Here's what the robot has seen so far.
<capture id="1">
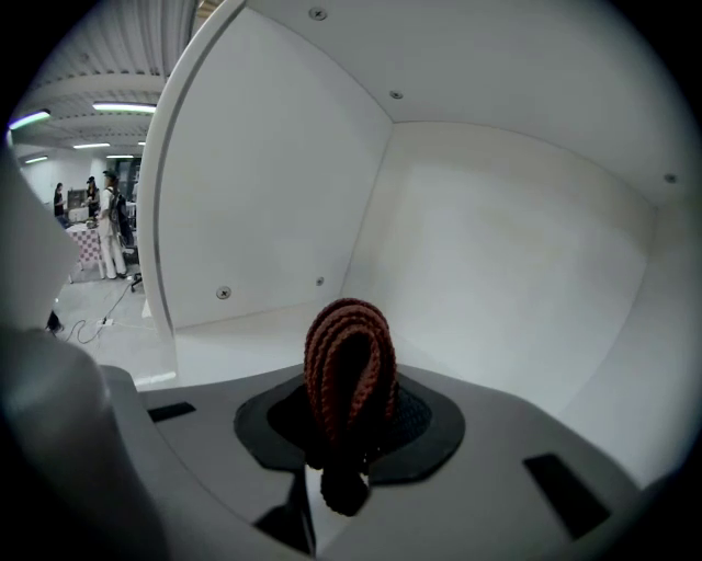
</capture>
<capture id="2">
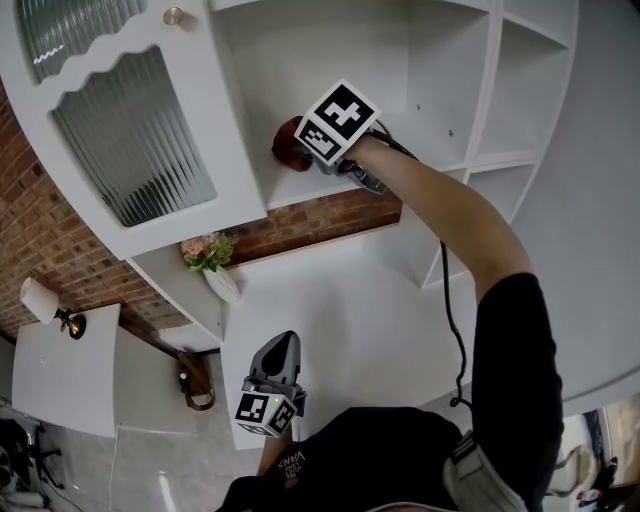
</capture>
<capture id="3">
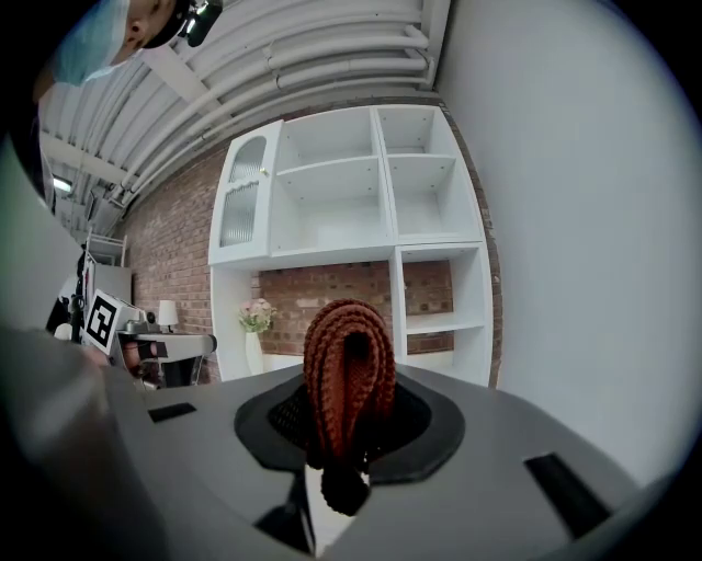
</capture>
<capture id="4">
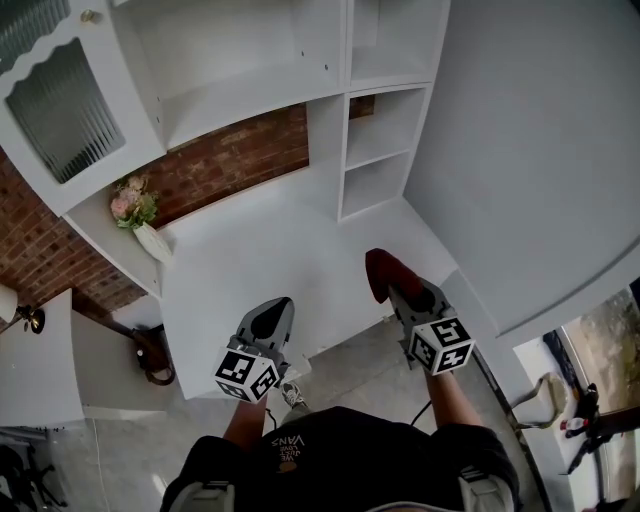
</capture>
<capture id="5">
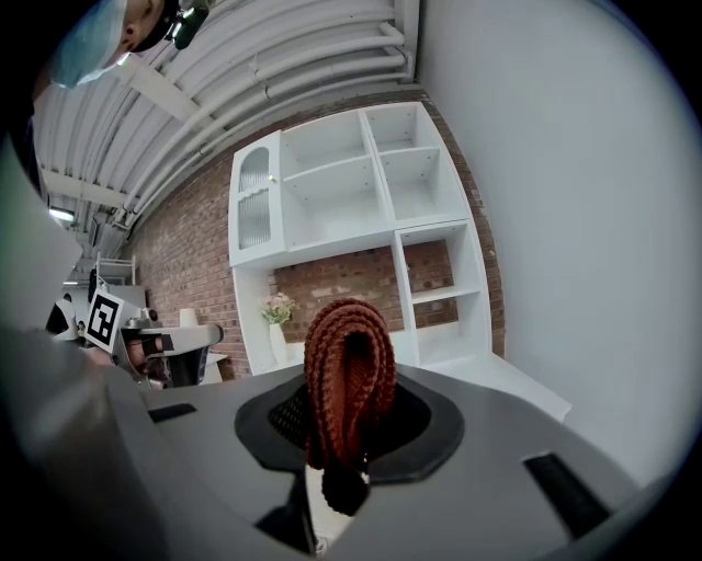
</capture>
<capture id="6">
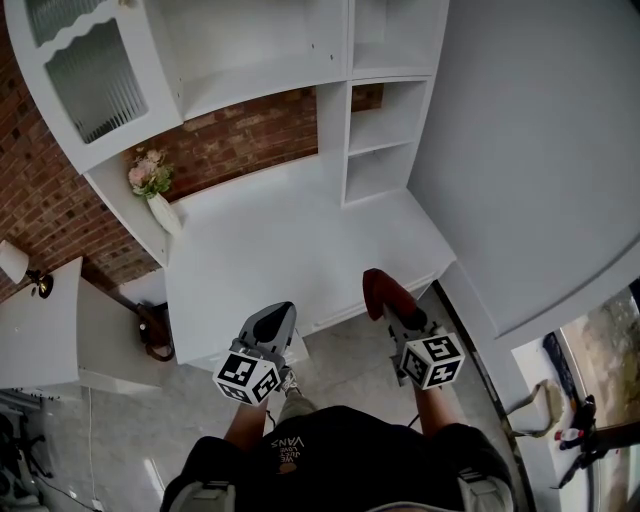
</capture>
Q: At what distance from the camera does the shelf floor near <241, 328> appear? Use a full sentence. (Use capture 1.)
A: The shelf floor near <241, 328> appears at a camera distance of 6.1 in.
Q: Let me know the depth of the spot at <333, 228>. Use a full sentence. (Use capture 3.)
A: Seen from the camera, the spot at <333, 228> lies at a depth of 29.8 in.
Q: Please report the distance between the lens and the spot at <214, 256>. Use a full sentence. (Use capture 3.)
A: From where the picture was taken, the spot at <214, 256> is about 21.5 in away.
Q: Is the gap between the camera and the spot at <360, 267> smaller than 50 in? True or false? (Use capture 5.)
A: true
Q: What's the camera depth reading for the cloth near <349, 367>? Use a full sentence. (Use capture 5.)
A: The distance between the lens and the cloth near <349, 367> is 2.8 in.
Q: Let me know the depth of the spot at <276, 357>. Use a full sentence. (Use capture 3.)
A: Judging by eye, the spot at <276, 357> is 29.8 in from the camera.
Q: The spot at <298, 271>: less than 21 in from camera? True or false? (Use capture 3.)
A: false
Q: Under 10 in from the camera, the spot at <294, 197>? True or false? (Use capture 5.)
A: false
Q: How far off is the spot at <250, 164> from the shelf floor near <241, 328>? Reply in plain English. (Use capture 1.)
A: Straight-line distance, the shelf floor near <241, 328> to the spot at <250, 164>: 6.3 in.
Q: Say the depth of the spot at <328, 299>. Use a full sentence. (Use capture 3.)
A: The distance from the camera to the spot at <328, 299> comes out to 32.2 in.
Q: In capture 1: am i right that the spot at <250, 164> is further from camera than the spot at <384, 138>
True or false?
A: false
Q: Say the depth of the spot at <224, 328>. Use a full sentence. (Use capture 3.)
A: The spot at <224, 328> has a depth from the camera of 23.3 in.
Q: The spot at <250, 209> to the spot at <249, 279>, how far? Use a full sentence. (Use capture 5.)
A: A string stretched from the spot at <250, 209> to the spot at <249, 279> would measure 13.3 in.
